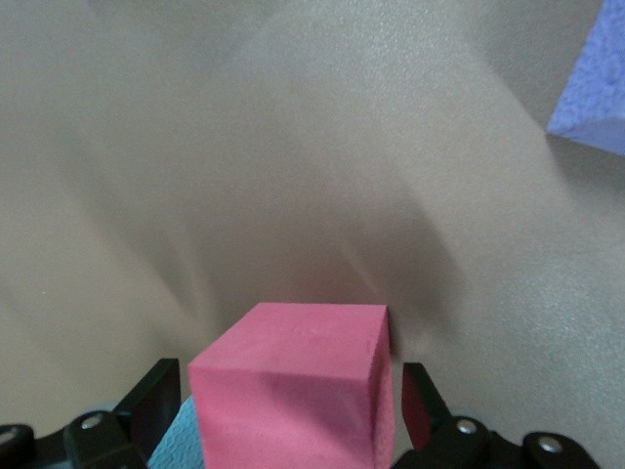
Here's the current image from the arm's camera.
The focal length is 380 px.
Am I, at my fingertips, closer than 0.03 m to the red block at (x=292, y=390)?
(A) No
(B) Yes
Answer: A
